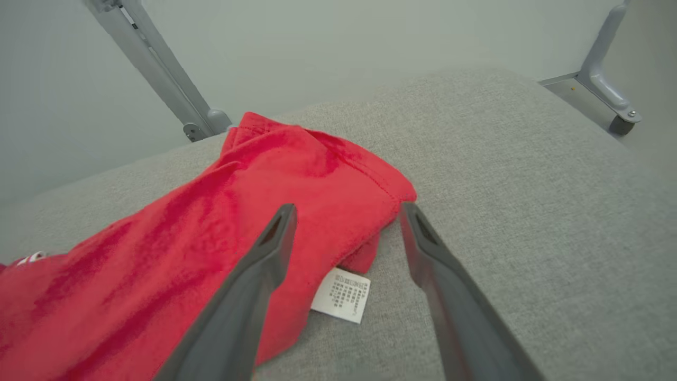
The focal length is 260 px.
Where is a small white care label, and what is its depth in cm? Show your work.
Position in the image: (341, 293)
Edge pixels: (335, 317), (348, 272)
Size in pixels = sqrt((348 - 335)^2 + (317 - 272)^2) = 47 px
Physical size: about 2.7 cm
Distance = focal length * physical size / size in pixels = 260 * 2.7 / 47 = 14.9 cm
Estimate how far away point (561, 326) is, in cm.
13.3
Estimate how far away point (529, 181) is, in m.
0.19
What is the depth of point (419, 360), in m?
0.14
